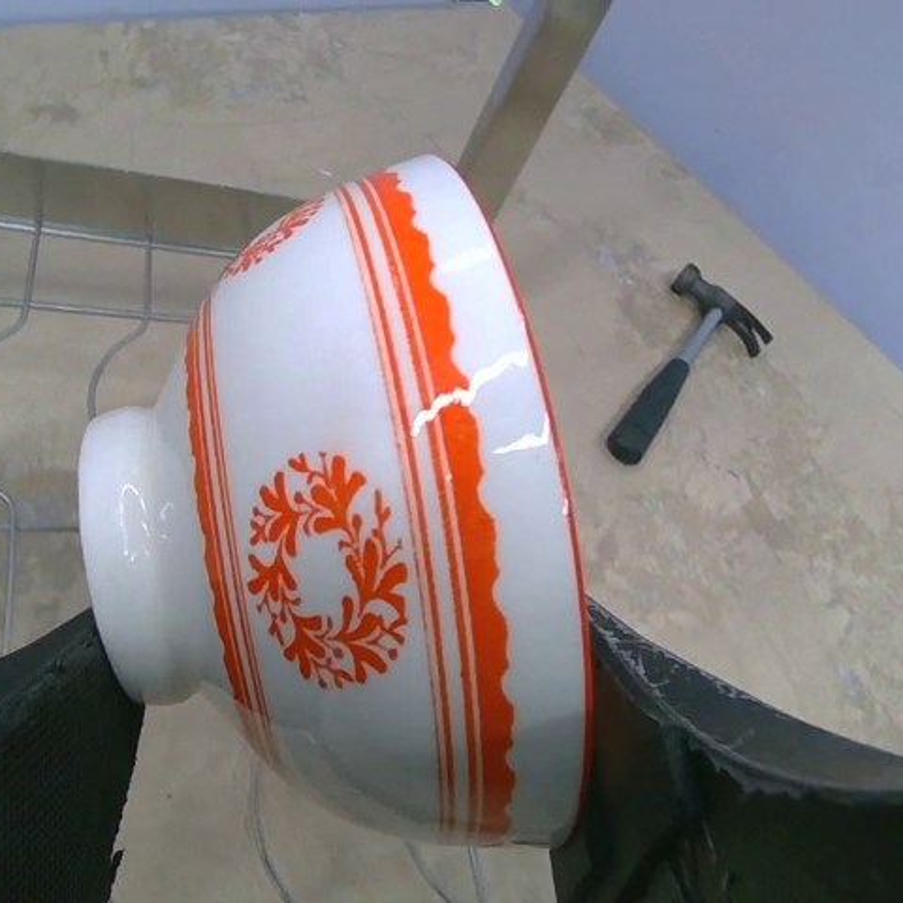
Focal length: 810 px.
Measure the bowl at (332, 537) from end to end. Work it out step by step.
True size ≈ 8.3 cm
Edges: (275, 223), (376, 828)
Size in pixels = √((376 − 275)² + (828 − 223)²) = 613 px
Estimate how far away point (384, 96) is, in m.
0.498
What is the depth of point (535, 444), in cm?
8.9
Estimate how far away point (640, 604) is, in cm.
33.7
